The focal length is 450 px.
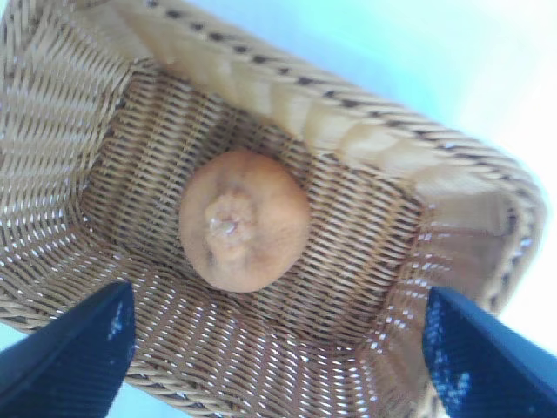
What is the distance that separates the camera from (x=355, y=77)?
29.3 cm

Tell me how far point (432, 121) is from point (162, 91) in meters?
0.17

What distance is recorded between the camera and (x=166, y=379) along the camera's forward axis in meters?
0.24

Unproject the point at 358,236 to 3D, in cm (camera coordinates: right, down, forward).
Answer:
(5.1, 2.5, 29.7)

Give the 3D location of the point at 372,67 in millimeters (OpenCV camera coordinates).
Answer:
(60, -86, 292)

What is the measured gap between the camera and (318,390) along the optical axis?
0.28 m

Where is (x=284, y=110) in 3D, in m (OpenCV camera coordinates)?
(0.001, -0.050, 0.250)

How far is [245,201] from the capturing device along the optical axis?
0.805ft

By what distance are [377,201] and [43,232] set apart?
0.22 metres

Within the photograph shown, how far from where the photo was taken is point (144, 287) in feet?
0.96

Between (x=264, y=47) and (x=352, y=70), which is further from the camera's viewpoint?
(x=352, y=70)

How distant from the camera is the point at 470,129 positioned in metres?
0.29

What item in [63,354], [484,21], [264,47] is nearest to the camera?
[63,354]

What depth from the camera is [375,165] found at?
0.27 metres

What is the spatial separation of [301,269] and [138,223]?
11.6cm

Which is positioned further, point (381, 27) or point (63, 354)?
point (381, 27)

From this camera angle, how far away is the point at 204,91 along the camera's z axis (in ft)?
0.96

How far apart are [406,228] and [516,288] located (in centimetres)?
9.0

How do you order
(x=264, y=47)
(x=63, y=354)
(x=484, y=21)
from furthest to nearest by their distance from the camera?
(x=484, y=21), (x=264, y=47), (x=63, y=354)

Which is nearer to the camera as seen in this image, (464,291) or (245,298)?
(464,291)

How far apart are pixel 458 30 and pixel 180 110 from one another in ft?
0.61

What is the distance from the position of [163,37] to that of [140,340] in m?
0.17

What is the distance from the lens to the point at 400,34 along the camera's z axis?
28.9cm
